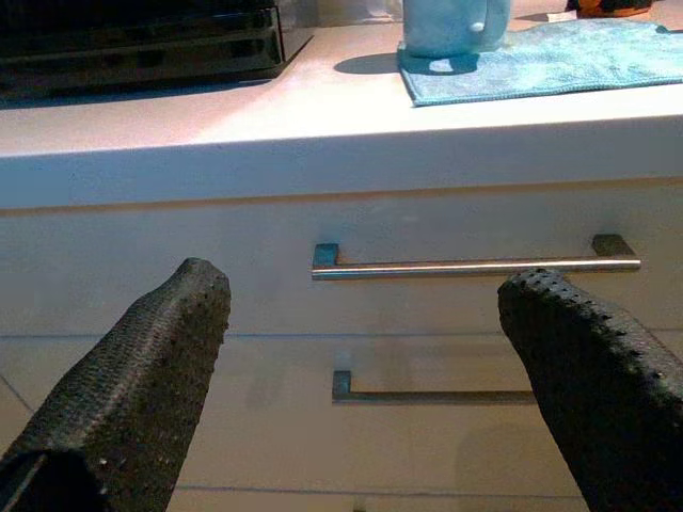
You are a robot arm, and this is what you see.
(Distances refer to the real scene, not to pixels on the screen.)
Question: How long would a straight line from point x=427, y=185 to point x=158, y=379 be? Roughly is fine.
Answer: 0.20 m.

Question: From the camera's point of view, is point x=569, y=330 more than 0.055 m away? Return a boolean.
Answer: True

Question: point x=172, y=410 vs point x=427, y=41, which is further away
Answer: Point x=427, y=41.

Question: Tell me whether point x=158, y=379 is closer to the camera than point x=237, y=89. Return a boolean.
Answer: True

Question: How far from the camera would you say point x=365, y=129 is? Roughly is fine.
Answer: 0.23 m.

